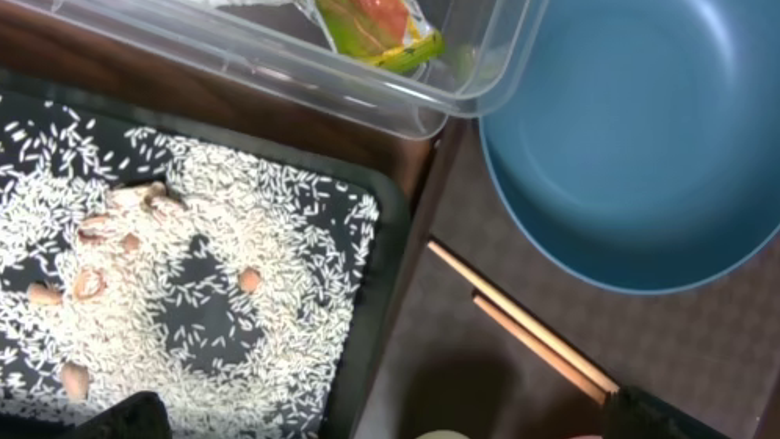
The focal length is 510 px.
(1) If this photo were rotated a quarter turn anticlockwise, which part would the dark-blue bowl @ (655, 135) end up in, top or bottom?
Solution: Top.
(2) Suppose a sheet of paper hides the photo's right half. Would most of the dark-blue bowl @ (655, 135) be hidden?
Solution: Yes.
